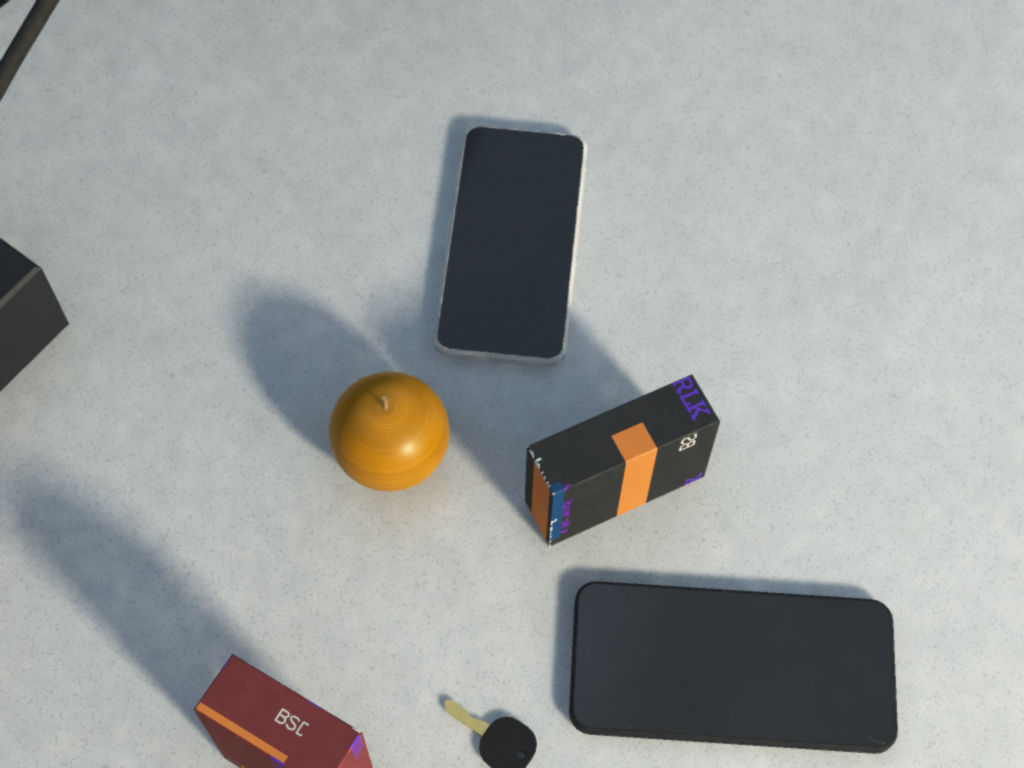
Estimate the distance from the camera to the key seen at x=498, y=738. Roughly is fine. 76 cm
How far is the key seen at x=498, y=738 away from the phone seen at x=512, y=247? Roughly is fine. 27 cm
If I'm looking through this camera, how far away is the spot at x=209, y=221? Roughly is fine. 89 cm
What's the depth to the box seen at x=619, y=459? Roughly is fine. 75 cm
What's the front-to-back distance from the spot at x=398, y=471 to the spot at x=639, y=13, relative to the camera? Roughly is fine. 17 cm
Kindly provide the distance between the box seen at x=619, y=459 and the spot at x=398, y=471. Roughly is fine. 11 cm
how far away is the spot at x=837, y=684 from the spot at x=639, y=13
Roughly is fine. 42 cm
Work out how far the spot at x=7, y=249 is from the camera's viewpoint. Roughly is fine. 81 cm
